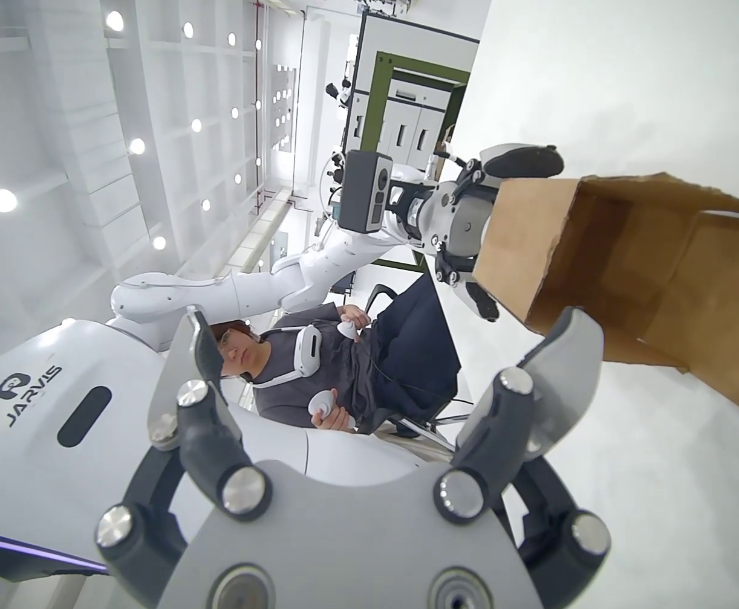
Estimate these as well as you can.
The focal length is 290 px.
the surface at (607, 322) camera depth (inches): 8
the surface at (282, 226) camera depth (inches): 261
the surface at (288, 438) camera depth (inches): 16
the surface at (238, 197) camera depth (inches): 257
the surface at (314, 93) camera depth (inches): 229
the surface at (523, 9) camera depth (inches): 13
